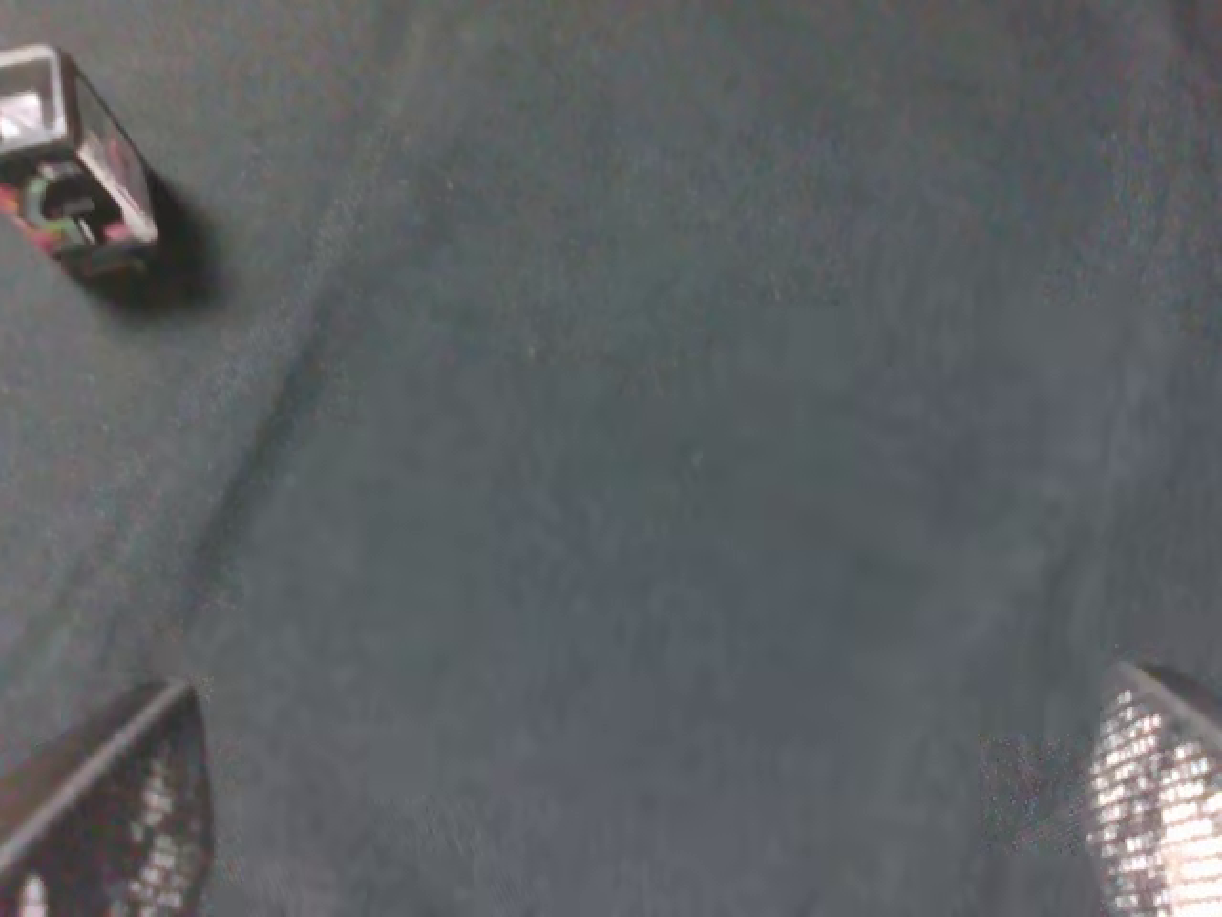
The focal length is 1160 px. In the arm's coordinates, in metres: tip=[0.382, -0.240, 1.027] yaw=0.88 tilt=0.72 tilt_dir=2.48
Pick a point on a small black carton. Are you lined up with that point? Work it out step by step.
Small black carton: pixel (75, 170)
Where the gripper would land if it went straight down: (615, 818)
Error right in the image ≈ -0.181 m
Error up in the image ≈ 0.210 m
Image right, in the arm's axes = (cos(yaw), sin(yaw)) = (cos(0.88), sin(0.88)) = (0.637, 0.771)
Image up, in the arm's axes = (-sin(yaw), cos(yaw)) = (-0.771, 0.637)
Move = error right · image right + error up · image up = -0.181 · (0.637, 0.771) + 0.210 · (-0.771, 0.637) = (-0.277, -0.006) m
Target = tip + move = (0.382, -0.240) + (-0.277, -0.006) = (0.105, -0.246) m
Distance to move = √((-0.277)² + (-0.006)²) = 0.277 m
Lined up (within 0.02 m)? 0.277 ≥ 0.02, so no
